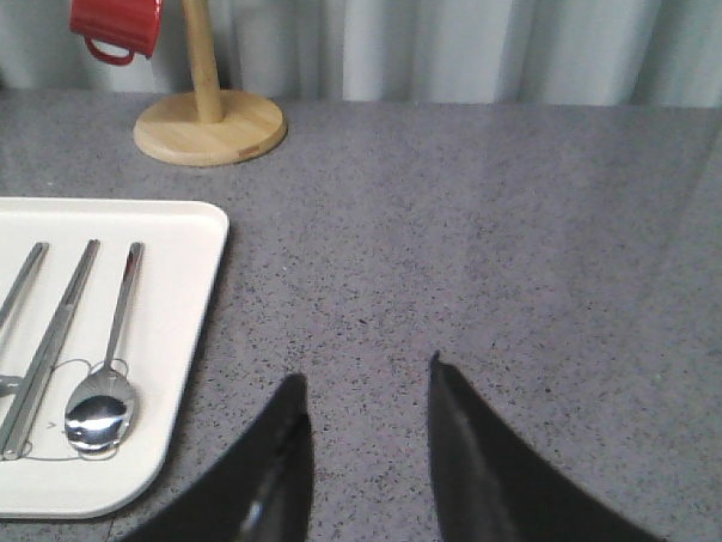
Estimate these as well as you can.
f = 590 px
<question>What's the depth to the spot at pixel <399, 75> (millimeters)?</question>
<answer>654</answer>
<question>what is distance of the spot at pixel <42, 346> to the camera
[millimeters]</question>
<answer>371</answer>
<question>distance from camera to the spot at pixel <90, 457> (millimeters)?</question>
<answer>319</answer>
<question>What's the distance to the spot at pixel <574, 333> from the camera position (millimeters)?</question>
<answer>402</answer>
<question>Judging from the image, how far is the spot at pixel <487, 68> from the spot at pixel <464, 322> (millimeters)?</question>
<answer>359</answer>
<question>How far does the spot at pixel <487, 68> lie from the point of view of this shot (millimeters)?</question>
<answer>646</answer>
